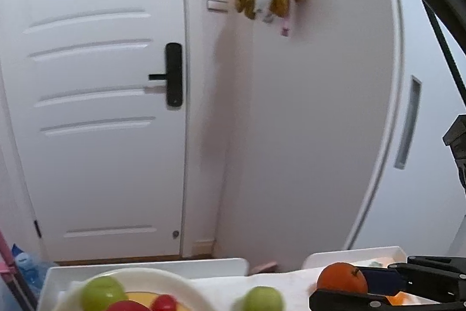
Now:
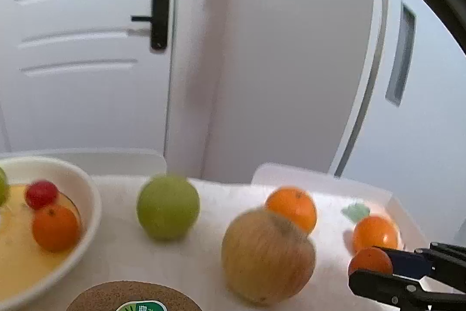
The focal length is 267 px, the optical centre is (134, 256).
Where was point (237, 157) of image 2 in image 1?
[258, 210]
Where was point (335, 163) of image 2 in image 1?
[353, 230]
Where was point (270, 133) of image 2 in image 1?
[292, 192]
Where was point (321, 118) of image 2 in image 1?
[341, 187]
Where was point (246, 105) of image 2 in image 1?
[265, 161]
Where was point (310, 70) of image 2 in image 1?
[330, 140]
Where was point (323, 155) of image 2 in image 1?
[344, 219]
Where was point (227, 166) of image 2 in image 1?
[247, 216]
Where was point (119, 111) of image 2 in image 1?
[139, 168]
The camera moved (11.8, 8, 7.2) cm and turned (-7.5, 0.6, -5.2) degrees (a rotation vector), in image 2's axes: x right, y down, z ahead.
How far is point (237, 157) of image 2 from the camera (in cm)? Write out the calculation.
In image 1: (258, 210)
Lens distortion: too large to triangulate
Depth by eye ≈ 76.9 cm
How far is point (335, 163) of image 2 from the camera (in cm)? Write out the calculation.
In image 1: (353, 230)
Lens distortion: too large to triangulate
Depth by eye ≈ 32.2 cm
